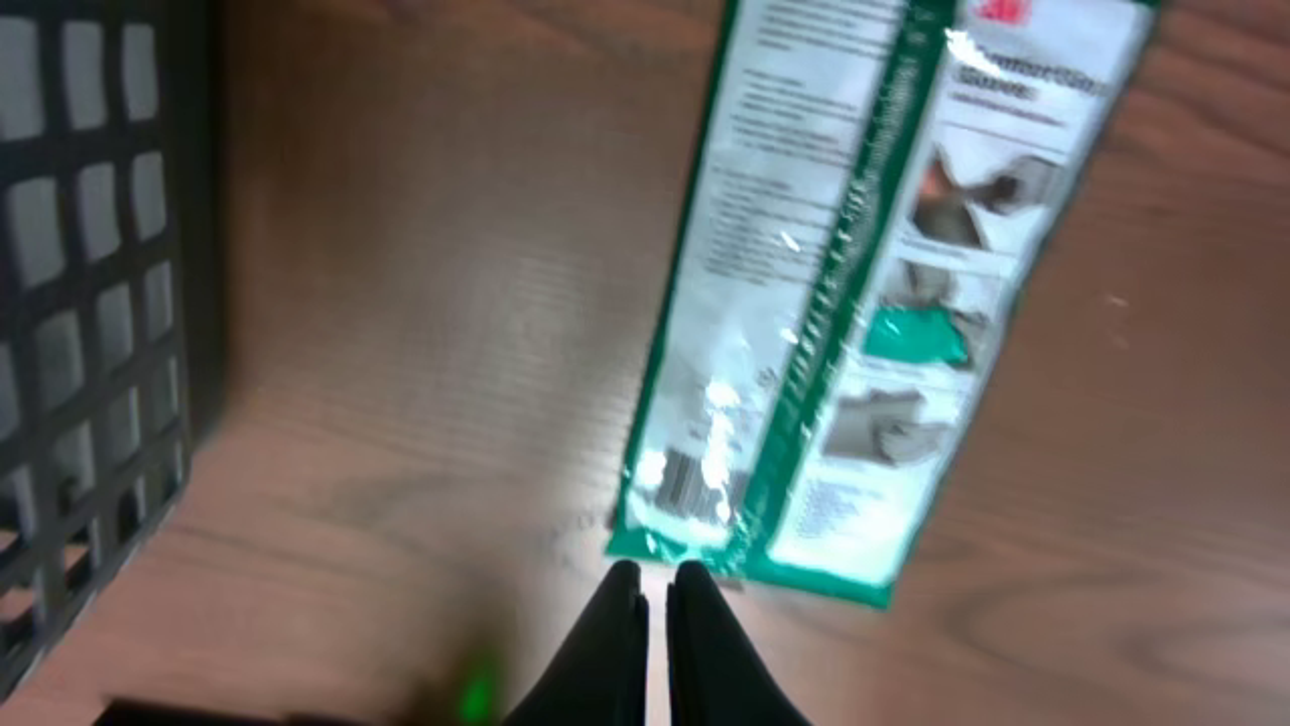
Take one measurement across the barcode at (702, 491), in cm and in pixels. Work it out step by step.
True span ~ 3.5 cm
Edges: (664, 479), (741, 503)
Span in pixels = sqrt((741 - 664)**2 + (503 - 479)**2) = 81 px
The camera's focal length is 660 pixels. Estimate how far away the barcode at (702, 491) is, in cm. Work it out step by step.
Depth = focal length * true span / span in pixels = 660 * 3.5 / 81 = 28.5 cm
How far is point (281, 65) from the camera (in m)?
0.236
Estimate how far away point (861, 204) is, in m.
0.233
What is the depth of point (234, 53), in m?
0.235
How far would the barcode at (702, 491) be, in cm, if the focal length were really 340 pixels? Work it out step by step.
Depth = focal length * true span / span in pixels = 340 * 3.5 / 81 = 14.7 cm
